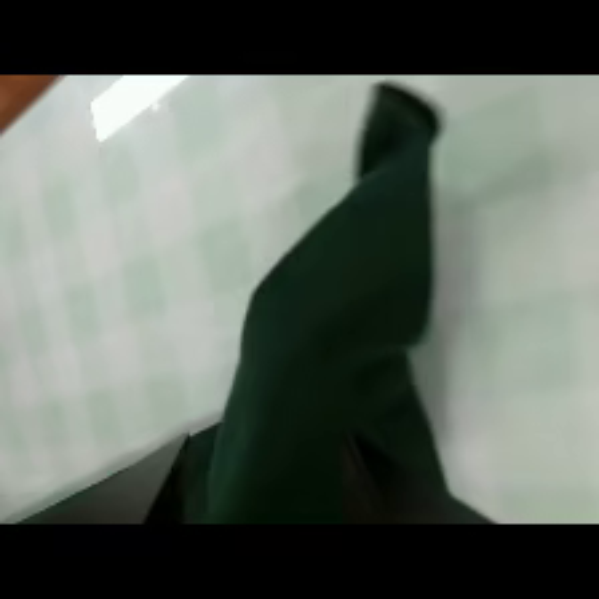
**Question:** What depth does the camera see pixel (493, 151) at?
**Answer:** 246 millimetres

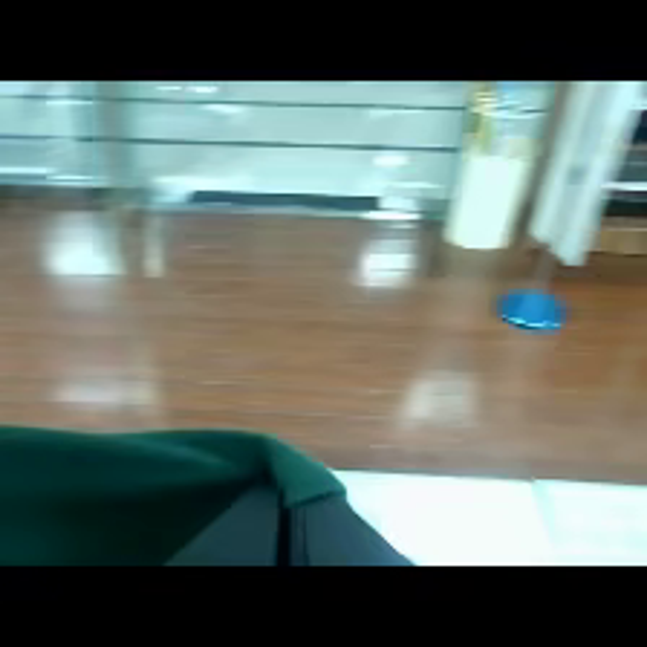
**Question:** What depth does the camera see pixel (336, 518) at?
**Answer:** 156 millimetres

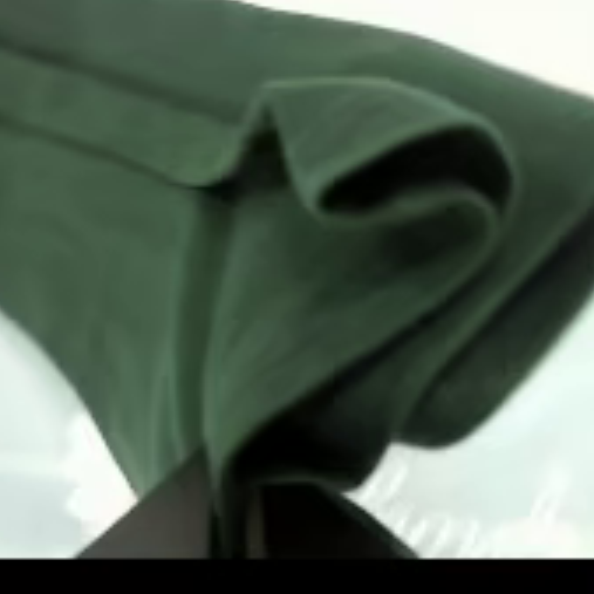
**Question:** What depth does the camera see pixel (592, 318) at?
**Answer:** 317 millimetres

